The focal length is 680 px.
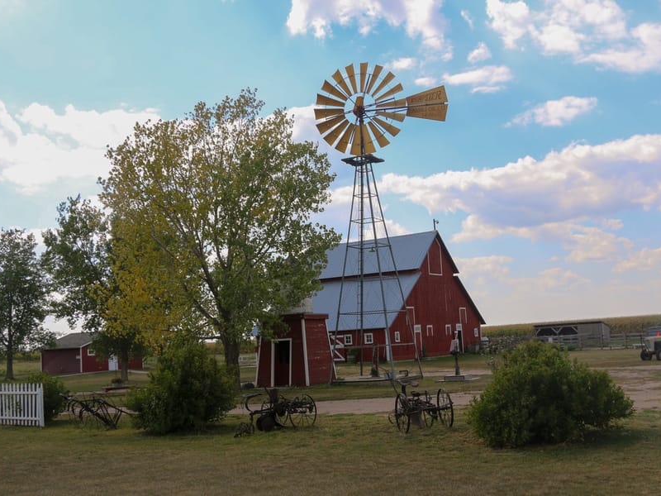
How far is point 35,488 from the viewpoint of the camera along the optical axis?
1096 cm

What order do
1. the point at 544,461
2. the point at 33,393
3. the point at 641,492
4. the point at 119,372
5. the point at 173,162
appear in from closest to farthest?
the point at 641,492 → the point at 544,461 → the point at 33,393 → the point at 173,162 → the point at 119,372

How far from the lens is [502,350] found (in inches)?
570

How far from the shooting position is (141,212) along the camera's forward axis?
101 ft

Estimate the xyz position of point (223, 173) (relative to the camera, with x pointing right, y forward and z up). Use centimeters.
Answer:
(-498, 3161, 348)

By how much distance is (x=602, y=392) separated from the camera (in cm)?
1270

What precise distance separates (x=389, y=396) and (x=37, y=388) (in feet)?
40.9

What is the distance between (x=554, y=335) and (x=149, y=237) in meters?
43.2

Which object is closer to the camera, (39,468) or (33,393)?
(39,468)

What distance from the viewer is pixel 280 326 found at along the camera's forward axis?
109 ft

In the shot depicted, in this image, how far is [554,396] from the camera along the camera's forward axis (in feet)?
41.8

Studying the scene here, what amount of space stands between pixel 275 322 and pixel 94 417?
40.6 feet

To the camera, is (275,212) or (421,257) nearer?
(275,212)

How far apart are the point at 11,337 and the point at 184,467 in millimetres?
49683

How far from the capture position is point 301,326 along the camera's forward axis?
1323 inches

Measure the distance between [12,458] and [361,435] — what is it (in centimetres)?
748

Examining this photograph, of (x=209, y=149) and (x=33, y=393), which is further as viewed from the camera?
(x=209, y=149)

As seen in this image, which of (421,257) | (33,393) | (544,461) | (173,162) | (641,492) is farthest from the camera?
(421,257)

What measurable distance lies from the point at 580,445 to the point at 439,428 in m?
3.66

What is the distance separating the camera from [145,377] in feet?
178

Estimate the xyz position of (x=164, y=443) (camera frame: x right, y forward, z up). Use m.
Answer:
(-3.89, 15.86, -4.57)

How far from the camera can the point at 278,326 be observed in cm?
3331

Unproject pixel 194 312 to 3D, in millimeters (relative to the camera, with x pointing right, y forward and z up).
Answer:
(-6270, 31309, -2990)
